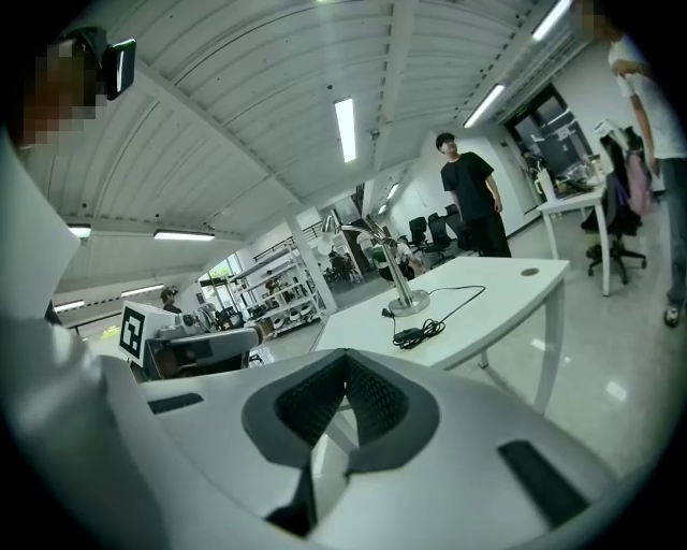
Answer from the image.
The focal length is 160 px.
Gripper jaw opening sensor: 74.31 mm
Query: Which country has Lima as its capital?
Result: Peru
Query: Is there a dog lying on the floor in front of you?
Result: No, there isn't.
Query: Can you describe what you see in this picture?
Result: A fisheye view from above a gripper shows a bright open office or workshop, with a metal desk lamp on a white table and several people standing or sitting around.
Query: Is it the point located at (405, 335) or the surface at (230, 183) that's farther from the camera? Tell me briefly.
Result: The surface at (230, 183) is further.
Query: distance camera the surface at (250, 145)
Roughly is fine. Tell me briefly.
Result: Its depth is about 5 ft.
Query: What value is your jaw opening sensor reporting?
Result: 74.31 mm
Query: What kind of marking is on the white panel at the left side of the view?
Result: A black-and-white square fiducial marker
